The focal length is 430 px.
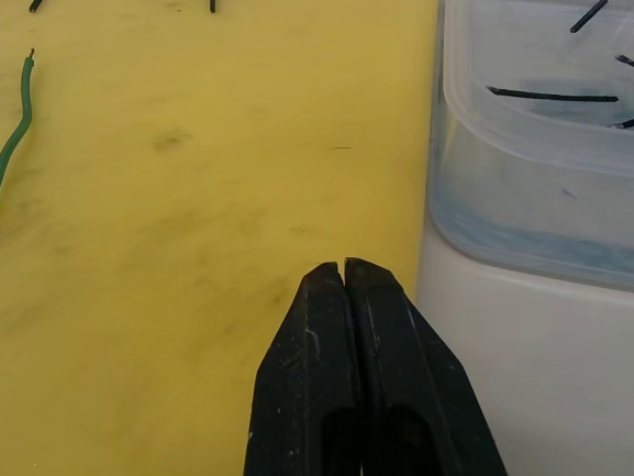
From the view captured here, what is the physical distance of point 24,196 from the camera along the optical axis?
14.0 centimetres

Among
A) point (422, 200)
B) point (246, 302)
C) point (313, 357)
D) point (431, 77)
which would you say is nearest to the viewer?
point (313, 357)

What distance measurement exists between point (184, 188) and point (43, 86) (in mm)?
93

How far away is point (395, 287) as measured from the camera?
0.082 metres

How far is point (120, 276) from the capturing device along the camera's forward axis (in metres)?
0.120

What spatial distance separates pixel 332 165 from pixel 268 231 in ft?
0.116

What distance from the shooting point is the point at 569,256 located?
14.2 cm

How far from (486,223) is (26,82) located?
0.629ft

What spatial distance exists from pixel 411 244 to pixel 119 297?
8.6cm

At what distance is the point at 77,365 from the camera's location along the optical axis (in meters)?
0.106

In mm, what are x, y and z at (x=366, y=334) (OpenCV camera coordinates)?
(8, 16, 70)

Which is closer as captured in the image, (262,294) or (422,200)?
(262,294)

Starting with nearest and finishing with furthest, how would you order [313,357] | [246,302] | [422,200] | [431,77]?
1. [313,357]
2. [246,302]
3. [422,200]
4. [431,77]

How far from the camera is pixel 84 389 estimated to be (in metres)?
0.103

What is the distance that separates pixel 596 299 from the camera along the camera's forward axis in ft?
0.435

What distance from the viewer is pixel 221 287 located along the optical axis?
12.1 cm

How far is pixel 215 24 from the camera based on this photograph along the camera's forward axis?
211mm

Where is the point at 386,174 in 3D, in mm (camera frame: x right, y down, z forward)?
(24, -22, 148)

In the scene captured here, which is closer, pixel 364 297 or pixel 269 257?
pixel 364 297

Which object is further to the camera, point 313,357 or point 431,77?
point 431,77

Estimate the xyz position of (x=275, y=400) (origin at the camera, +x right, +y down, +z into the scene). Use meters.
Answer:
(-0.006, 0.023, 0.062)
